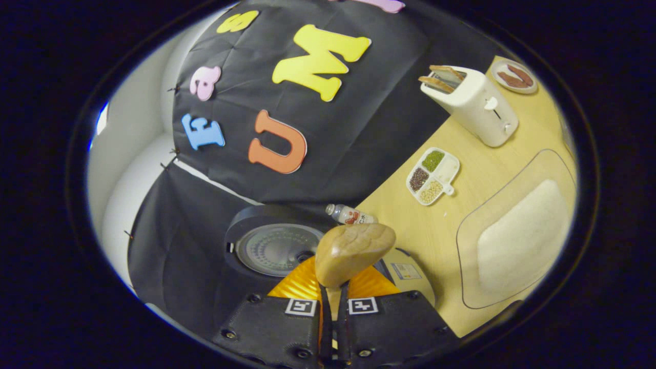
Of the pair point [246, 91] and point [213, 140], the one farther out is point [213, 140].
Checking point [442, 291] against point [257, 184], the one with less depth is point [442, 291].
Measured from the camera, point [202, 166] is 0.773 metres away.
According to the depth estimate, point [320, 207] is 0.838 metres from the camera.
